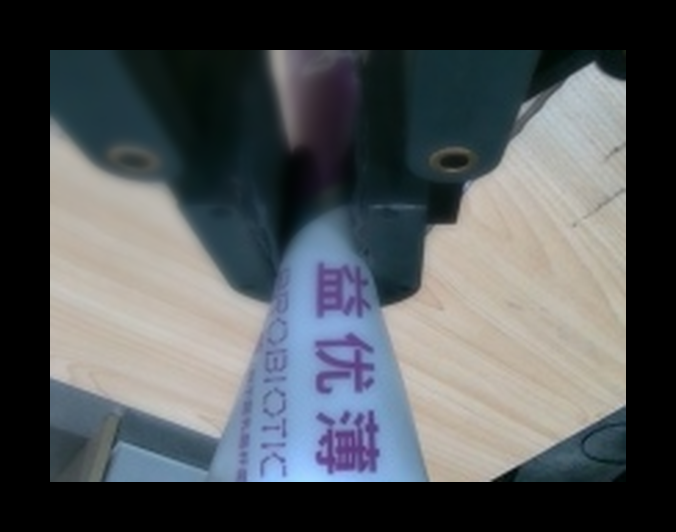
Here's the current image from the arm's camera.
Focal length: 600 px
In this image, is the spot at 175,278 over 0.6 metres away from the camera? no
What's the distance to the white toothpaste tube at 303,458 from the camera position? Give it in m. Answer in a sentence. The photo places the white toothpaste tube at 303,458 at a depth of 0.073 metres.
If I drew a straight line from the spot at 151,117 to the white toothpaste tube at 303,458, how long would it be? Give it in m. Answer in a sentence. Measured point to point, the spot at 151,117 and the white toothpaste tube at 303,458 are 0.042 metres apart.
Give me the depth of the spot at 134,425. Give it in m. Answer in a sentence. The photo places the spot at 134,425 at a depth of 1.418 metres.
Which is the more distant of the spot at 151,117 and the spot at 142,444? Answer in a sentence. Comparing how far the spot at 151,117 and the spot at 142,444 are from the camera, the farther is the spot at 142,444.
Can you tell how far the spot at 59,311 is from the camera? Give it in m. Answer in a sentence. Measured from the camera, the spot at 59,311 is 0.327 metres away.
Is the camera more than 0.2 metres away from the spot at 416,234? no
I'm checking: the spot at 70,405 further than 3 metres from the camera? no
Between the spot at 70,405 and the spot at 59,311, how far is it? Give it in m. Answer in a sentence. Measured in 3D, the distance from the spot at 59,311 to the spot at 70,405 is 1.189 metres.
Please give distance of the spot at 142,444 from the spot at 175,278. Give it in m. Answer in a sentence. The Euclidean distance from the spot at 142,444 to the spot at 175,278 measures 1.218 metres.
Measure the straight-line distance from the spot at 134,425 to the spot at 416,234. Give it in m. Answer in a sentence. The distance of the spot at 134,425 from the spot at 416,234 is about 1.469 metres.
